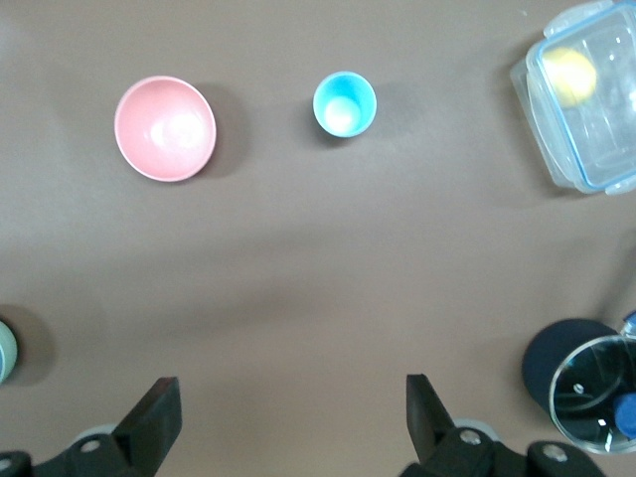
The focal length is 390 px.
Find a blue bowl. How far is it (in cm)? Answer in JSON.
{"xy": [345, 104], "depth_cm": 54.7}
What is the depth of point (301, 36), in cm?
53.5
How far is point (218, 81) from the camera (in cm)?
54.7
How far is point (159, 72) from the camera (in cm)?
54.7
